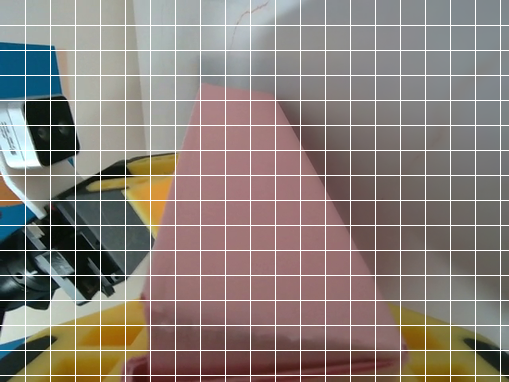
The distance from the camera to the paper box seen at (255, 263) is 64 mm.
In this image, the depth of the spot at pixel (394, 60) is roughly 107 mm.
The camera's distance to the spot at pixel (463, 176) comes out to 92 mm.
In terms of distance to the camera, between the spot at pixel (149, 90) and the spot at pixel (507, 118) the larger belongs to the spot at pixel (149, 90).
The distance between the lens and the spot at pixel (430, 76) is 97 mm.
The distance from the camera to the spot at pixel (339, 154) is 137 mm.
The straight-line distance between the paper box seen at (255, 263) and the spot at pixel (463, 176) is 71 mm.
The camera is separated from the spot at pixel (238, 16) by 202 mm.
